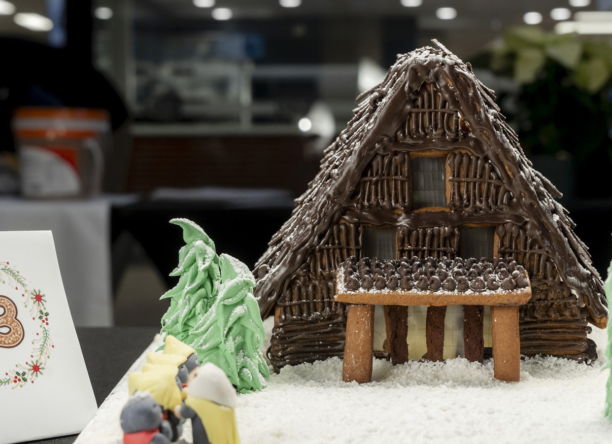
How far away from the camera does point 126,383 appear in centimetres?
109

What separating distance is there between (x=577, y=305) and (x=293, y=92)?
112 inches

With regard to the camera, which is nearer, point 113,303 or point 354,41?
point 113,303

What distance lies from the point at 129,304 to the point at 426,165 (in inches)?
74.0

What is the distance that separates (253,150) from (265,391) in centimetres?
295

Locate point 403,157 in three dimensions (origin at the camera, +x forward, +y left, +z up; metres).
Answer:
(1.10, -0.14, 0.09)

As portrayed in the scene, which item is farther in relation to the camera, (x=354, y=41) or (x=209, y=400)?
(x=354, y=41)

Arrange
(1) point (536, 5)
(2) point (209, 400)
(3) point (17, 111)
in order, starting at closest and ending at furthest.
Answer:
(2) point (209, 400) → (3) point (17, 111) → (1) point (536, 5)

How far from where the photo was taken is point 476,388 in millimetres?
1002

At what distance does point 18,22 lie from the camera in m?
3.94

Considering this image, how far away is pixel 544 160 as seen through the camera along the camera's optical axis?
2.06 meters

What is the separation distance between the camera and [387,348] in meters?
1.14

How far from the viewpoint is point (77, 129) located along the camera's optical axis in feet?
7.18

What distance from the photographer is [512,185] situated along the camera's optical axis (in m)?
1.08

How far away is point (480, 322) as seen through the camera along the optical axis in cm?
112

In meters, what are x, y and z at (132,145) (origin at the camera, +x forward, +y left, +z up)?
(3.92, 0.89, 0.39)

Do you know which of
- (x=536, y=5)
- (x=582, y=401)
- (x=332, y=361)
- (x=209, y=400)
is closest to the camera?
(x=209, y=400)

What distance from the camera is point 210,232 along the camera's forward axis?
2.19 m

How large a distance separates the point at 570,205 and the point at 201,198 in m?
1.18

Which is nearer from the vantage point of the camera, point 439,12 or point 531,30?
point 531,30

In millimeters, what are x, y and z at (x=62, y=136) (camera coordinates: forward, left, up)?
(2173, 693, 242)

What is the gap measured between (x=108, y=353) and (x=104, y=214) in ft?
2.75

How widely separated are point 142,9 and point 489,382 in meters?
3.20
